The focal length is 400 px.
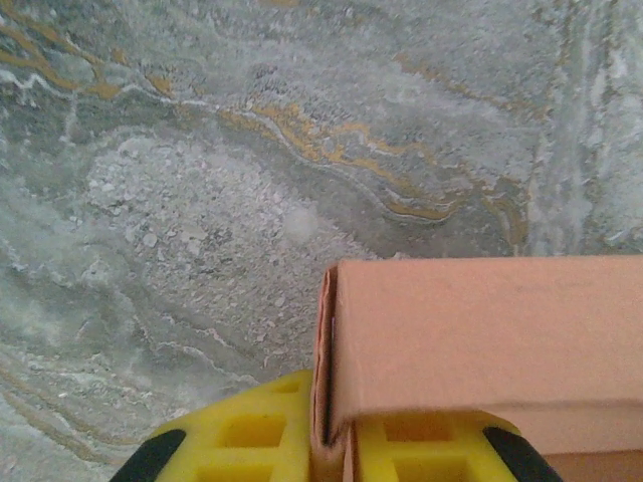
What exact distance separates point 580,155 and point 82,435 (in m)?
0.222

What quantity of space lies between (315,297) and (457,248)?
6.2cm

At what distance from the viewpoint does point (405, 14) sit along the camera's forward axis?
142 mm

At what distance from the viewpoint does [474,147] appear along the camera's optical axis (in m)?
0.158

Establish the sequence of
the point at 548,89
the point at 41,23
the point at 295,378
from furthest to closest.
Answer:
the point at 548,89
the point at 41,23
the point at 295,378

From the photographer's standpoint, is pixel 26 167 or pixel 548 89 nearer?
pixel 26 167

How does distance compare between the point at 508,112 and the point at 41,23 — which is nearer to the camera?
the point at 41,23

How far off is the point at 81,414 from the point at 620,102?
0.252 m

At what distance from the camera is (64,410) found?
11.5 cm

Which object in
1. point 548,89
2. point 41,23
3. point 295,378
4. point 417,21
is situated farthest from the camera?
point 548,89

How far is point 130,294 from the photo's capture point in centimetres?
11.9

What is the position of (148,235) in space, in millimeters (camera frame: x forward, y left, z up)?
(119, 54, 2)

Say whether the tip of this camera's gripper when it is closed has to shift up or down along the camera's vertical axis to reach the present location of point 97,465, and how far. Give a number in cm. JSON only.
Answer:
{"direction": "down", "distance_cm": 3.4}

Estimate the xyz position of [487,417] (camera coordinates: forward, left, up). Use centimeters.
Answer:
(6.5, -2.7, -2.9)

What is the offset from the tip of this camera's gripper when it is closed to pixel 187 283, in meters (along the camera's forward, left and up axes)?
(0.031, 0.045, 0.022)

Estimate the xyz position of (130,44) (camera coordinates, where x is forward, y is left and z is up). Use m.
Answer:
(0.113, 0.057, 0.057)

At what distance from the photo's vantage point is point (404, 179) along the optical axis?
0.486ft

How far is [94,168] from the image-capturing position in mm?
112

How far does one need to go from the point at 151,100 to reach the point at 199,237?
0.043 metres

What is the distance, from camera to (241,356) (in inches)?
5.20

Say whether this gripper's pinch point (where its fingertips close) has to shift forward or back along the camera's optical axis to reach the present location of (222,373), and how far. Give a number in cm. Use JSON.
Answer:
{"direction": "forward", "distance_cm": 3.7}

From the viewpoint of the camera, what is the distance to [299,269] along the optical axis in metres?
0.137

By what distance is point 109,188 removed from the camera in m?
0.114

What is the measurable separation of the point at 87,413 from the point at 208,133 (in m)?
0.092

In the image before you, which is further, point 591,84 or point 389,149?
point 591,84

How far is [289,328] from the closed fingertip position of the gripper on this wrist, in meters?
0.047

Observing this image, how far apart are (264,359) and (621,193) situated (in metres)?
0.186
